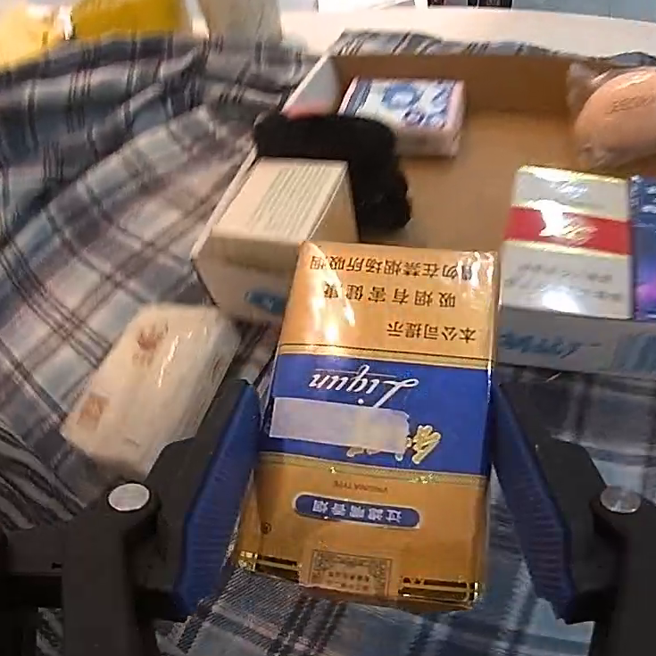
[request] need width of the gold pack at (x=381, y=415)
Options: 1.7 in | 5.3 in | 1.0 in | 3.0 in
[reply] 1.7 in
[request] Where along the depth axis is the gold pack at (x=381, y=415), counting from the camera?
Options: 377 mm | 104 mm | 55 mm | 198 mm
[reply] 104 mm
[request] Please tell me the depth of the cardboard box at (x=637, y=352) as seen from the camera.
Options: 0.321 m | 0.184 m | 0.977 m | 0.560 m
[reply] 0.184 m
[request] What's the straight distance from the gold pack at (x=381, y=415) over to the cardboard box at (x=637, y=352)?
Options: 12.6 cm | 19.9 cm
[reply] 12.6 cm
